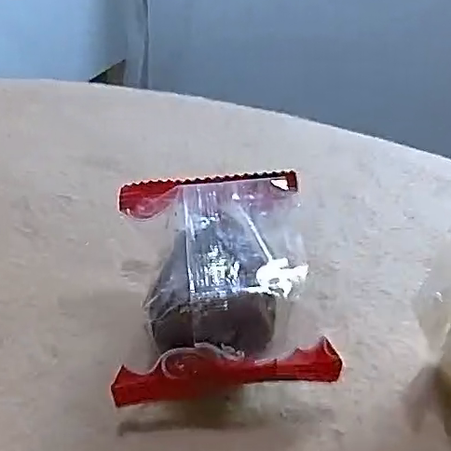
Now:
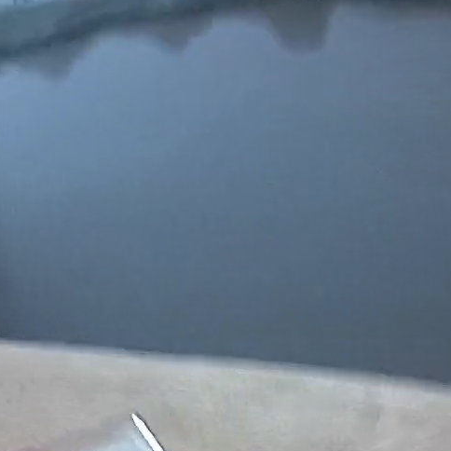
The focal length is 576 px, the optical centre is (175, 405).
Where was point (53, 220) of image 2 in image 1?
[248, 56]
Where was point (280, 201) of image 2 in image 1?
out of view
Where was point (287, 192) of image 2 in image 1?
out of view
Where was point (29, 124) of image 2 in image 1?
out of view
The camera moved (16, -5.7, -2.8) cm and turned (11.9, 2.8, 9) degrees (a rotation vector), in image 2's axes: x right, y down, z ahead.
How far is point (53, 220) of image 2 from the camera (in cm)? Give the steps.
In image 1: (248, 56)
Lens distortion: too large to triangulate
Depth ~ 71.2 cm
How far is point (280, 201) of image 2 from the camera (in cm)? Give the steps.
In image 1: out of view, so can't triangulate
Depth ~ 60.9 cm
